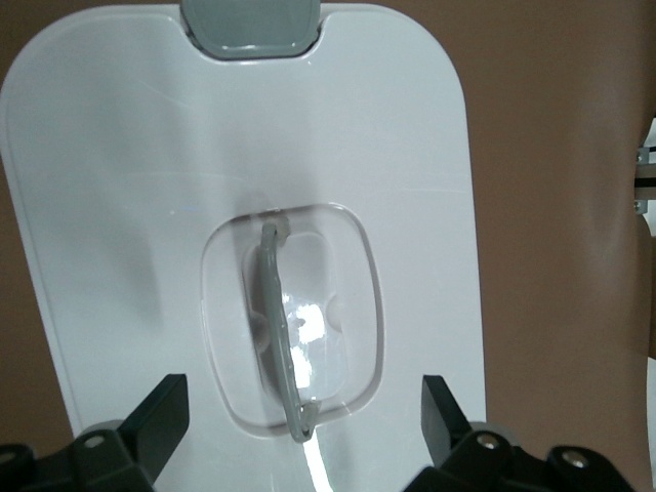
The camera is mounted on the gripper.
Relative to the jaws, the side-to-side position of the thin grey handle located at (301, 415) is 0.3 inches left.
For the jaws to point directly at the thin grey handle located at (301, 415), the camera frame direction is down.
